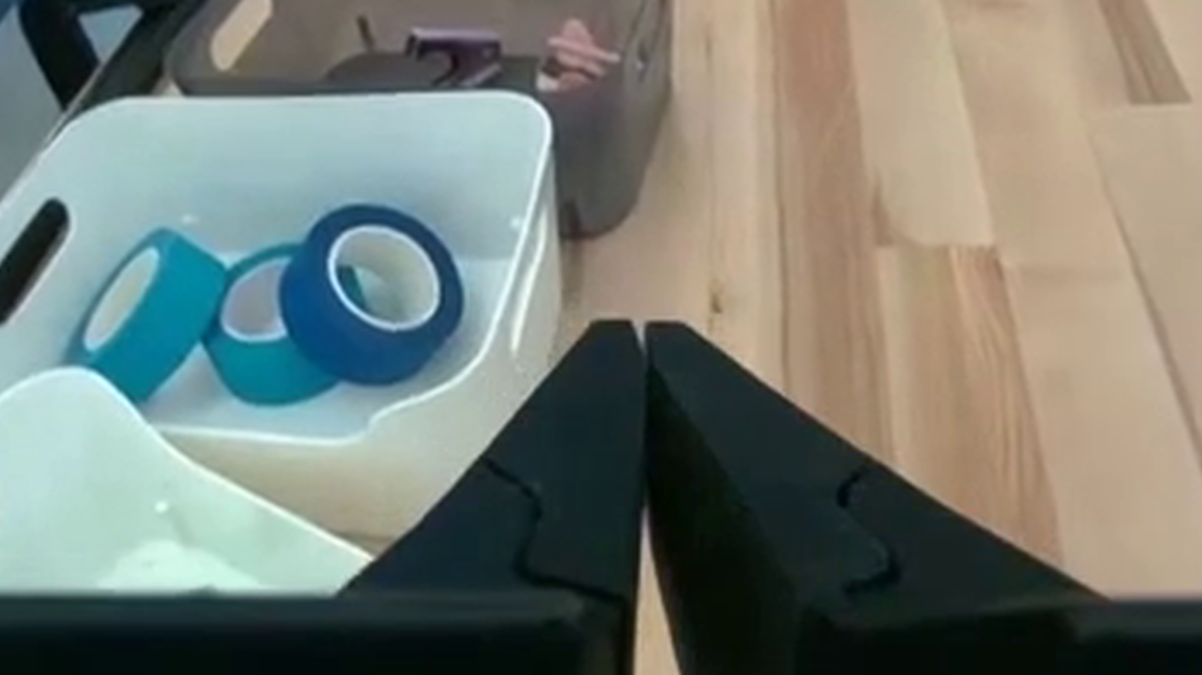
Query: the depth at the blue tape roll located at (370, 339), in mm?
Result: It's roughly 374 mm from the lens.
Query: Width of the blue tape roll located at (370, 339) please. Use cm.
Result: Maybe 5.9 cm.
